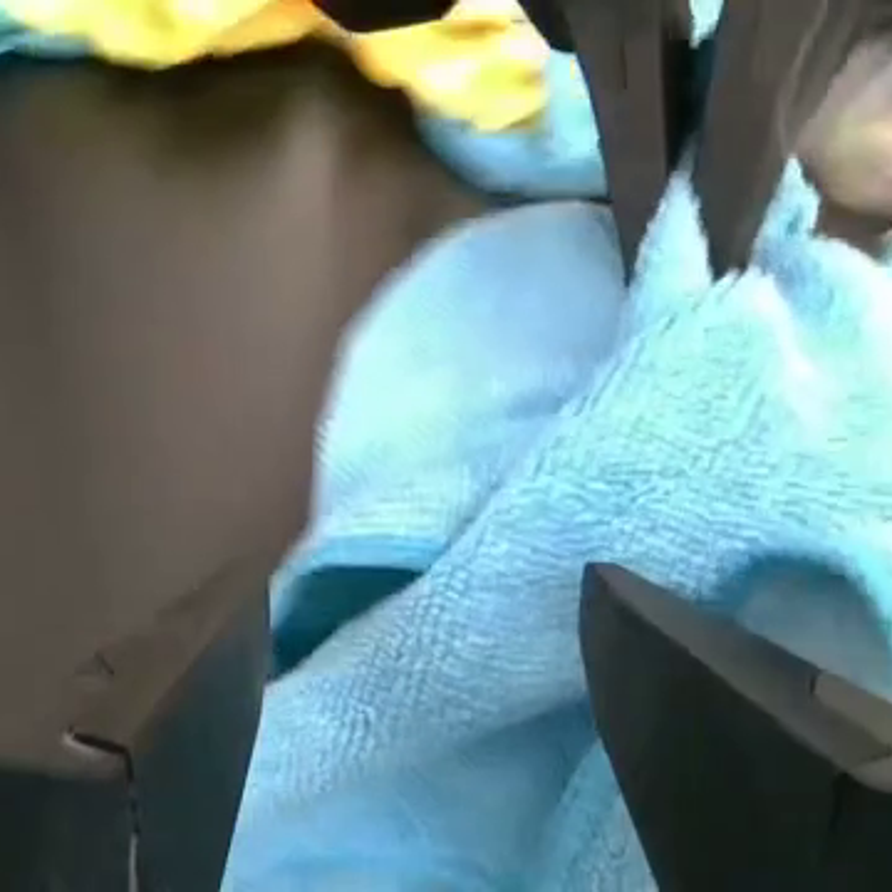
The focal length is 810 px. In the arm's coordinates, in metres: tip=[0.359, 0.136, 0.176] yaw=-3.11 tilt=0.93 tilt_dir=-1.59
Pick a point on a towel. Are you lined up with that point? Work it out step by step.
Towel: at (739, 434)
Spot straight below the gripper: (412, 637)
Offset right in the image ≈ 0.048 m
Offset up in the image ≈ 0.026 m
Image right, in the arm's axes = (cos(yaw), sin(yaw)) = (cos(-3.11), sin(-3.11)) = (-1.000, -0.032)
Image up, in the arm's axes = (-sin(yaw), cos(yaw)) = (0.032, -1.000)
Move = offset right * image right + offset up * image up = 0.048 * (-1.000, -0.032) + 0.026 * (0.032, -1.000) = (-0.047, -0.028) m
New position = tip + move = (0.359, 0.136) + (-0.047, -0.028) = (0.312, 0.108) m
Length of the move = sqrt((-0.047)^2 + (-0.028)^2) = 0.055 m
Lined up (within 0.02 m)? 0.055 >= 0.02, so no
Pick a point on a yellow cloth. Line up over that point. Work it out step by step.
Yellow cloth: at (464, 60)
Spot straight below the gripper: (412, 637)
Offset right in the image ≈ 0.055 m
Offset up in the image ≈ 0.355 m
Image right, in the arm's axes = (cos(yaw), sin(yaw)) = (cos(-3.11), sin(-3.11)) = (-1.000, -0.032)
Image up, in the arm's axes = (-sin(yaw), cos(yaw)) = (0.032, -1.000)
Move = offset right * image right + offset up * image up = 0.055 * (-1.000, -0.032) + 0.355 * (0.032, -1.000) = (-0.044, -0.357) m
New position = tip + move = (0.359, 0.136) + (-0.044, -0.357) = (0.315, -0.221) m
Length of the move = sqrt((-0.044)^2 + (-0.357)^2) = 0.360 m
Lined up before moving (within 0.02 m)? 0.360 >= 0.02, so no
